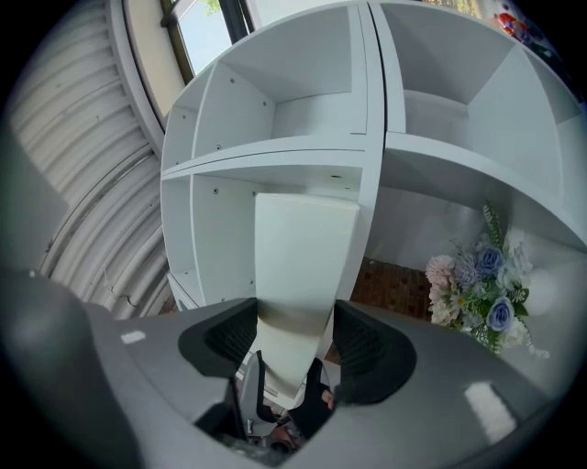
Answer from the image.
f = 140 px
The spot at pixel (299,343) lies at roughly 9.5 centimeters from the camera.
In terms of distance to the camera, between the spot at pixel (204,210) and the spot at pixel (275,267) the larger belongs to the spot at pixel (204,210).
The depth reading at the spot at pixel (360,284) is 72.7 centimeters.
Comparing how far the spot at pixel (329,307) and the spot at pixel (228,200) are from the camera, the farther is the spot at pixel (228,200).
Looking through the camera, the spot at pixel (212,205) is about 28.8 centimeters away.
